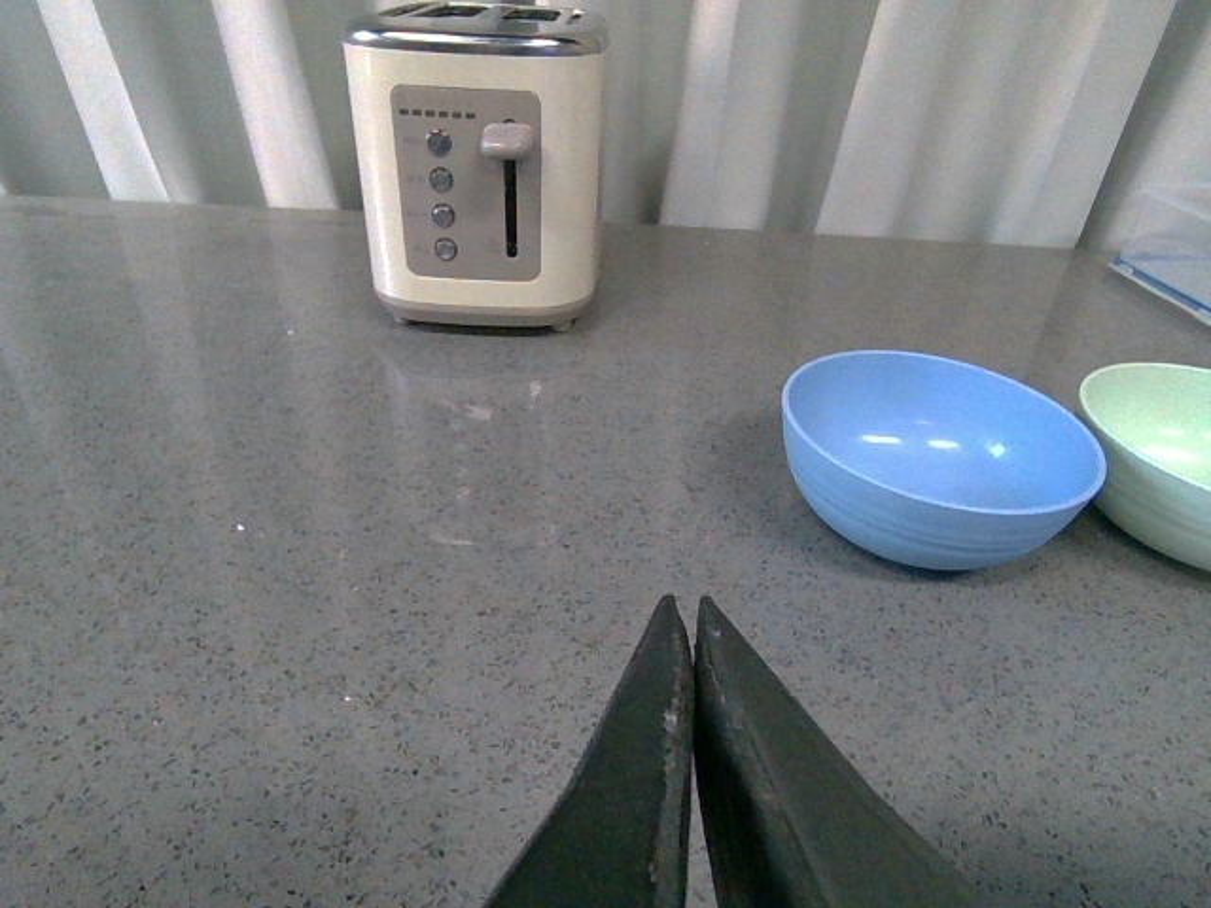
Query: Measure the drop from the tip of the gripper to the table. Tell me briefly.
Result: The tips are 0.141m up.
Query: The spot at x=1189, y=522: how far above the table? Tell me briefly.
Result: It's 0.035m up.
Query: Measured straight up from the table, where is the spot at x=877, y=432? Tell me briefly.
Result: It's 0.022m up.
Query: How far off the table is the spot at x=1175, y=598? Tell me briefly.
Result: It's 0.000m up.
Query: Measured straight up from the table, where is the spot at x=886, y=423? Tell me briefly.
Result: Its height is 0.026m.
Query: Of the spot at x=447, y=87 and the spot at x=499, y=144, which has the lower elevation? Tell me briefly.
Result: The spot at x=499, y=144 is lower.
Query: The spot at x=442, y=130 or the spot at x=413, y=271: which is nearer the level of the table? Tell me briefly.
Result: The spot at x=413, y=271 is lower.
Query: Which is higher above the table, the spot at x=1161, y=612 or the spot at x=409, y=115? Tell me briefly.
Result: It's the spot at x=409, y=115.
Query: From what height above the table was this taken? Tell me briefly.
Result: The camera is at 0.215m.
